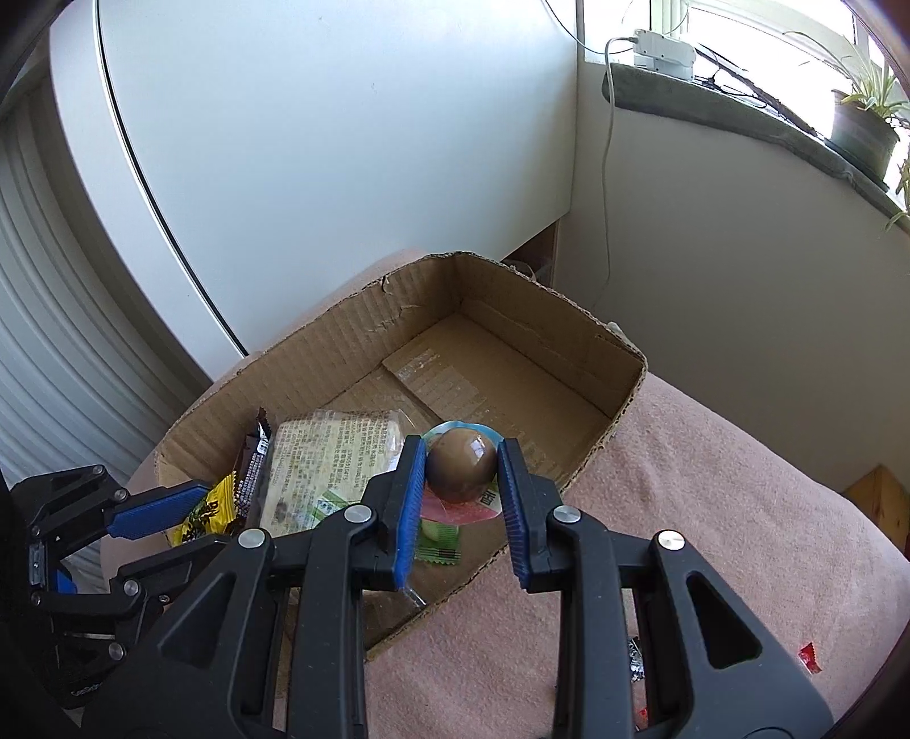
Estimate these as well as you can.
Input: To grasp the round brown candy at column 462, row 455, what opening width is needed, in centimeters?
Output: 2 cm
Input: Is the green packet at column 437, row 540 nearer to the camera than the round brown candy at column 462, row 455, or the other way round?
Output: The round brown candy, it seems.
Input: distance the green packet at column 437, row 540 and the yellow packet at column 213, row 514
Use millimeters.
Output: About 115 mm apart.
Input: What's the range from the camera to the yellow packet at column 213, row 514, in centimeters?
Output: That's 10 cm.
